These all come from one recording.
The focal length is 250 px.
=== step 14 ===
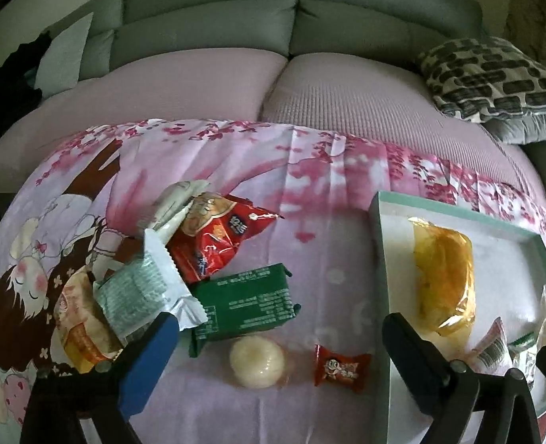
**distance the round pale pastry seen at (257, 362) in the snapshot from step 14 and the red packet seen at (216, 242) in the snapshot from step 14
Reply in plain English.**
Straight line: 85 millimeters.

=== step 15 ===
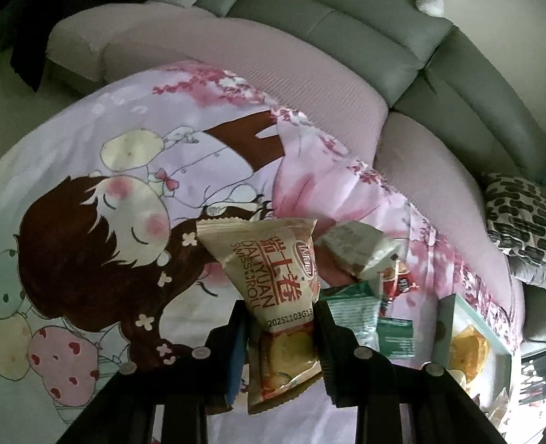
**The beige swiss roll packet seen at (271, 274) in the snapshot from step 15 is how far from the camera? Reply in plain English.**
It's roughly 101 millimeters from the lens.

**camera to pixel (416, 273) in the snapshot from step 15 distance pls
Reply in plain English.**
Close to 281 millimeters.

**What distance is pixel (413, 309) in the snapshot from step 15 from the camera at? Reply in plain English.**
Somewhere near 249 millimeters.

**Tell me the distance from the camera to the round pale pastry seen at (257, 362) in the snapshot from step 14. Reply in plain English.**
Estimated at 122 millimeters.

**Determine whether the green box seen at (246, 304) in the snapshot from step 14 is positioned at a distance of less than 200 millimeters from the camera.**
Yes.

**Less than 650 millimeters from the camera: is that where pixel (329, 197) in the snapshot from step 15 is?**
Yes.

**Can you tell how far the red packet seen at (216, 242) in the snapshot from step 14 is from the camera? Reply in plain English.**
Roughly 168 millimeters from the viewpoint.

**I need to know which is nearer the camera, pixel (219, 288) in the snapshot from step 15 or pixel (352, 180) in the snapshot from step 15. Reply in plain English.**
Should be pixel (219, 288) in the snapshot from step 15.

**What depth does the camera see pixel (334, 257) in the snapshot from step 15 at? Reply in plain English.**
Somewhere near 211 millimeters.

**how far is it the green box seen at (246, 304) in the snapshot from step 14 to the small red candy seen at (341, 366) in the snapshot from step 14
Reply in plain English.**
76 millimeters

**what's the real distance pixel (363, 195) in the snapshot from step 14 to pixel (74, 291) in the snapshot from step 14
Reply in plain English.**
282 millimeters or so.

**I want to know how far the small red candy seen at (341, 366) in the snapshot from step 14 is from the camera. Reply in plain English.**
About 135 millimeters from the camera.

